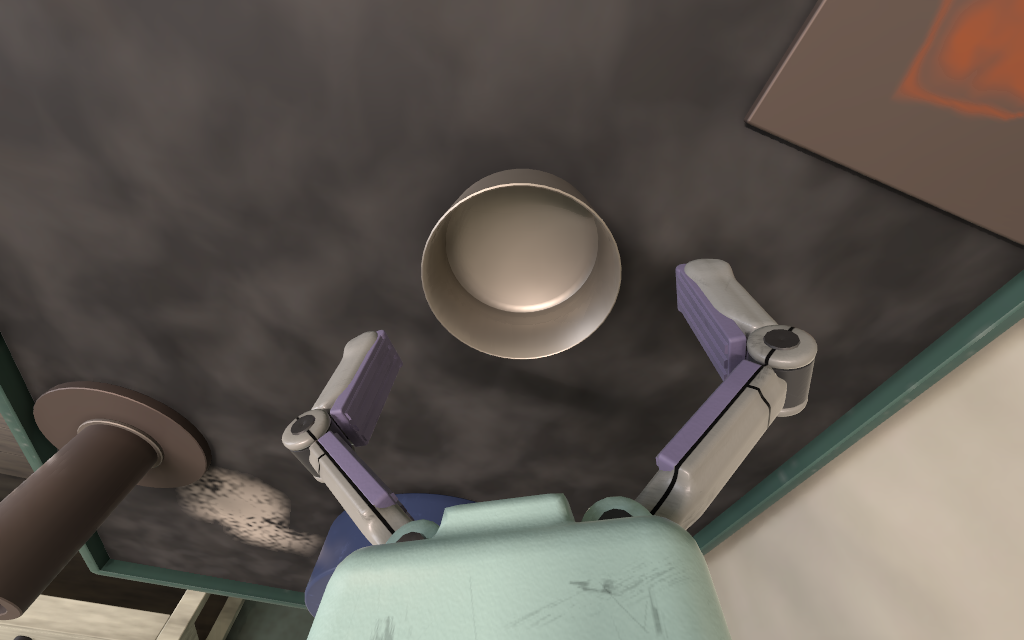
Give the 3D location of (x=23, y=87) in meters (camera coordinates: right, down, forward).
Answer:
(-0.174, -0.083, 0.143)

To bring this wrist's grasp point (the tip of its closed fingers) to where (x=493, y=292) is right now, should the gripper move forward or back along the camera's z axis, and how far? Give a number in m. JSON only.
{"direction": "forward", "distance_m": 0.055}

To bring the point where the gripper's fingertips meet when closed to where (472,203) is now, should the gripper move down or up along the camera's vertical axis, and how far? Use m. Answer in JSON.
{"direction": "up", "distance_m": 0.046}

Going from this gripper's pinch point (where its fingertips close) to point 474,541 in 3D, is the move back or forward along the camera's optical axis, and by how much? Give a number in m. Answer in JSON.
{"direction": "back", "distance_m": 0.072}

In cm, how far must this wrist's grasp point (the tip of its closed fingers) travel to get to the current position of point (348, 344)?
5.8

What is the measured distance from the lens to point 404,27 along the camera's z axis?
13.0 cm

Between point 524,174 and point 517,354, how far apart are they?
71 millimetres

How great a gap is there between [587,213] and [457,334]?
0.233 feet

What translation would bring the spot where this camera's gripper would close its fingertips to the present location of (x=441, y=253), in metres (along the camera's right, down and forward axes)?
(-0.033, -0.026, 0.035)

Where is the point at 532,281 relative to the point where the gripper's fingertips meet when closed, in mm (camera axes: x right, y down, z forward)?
(5, -16, 51)

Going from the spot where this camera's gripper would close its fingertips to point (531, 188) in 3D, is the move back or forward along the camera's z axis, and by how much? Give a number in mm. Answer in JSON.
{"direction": "forward", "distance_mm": 27}

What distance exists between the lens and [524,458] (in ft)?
0.84

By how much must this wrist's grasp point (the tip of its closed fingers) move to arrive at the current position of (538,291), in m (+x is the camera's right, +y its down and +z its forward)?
(0.008, -0.012, 0.054)

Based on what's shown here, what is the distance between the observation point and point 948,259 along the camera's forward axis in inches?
6.66

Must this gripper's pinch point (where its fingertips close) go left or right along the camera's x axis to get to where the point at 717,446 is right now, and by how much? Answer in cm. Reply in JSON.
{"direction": "right", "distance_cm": 3.1}

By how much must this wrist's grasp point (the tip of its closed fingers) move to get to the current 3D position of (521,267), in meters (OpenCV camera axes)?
(0.000, -0.022, 0.047)

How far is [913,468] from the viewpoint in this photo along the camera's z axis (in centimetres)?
20.7

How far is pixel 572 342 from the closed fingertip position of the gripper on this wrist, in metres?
0.04

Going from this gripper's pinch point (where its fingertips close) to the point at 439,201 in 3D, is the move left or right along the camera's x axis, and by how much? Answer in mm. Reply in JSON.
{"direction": "left", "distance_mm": 34}

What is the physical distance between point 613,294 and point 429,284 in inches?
2.71
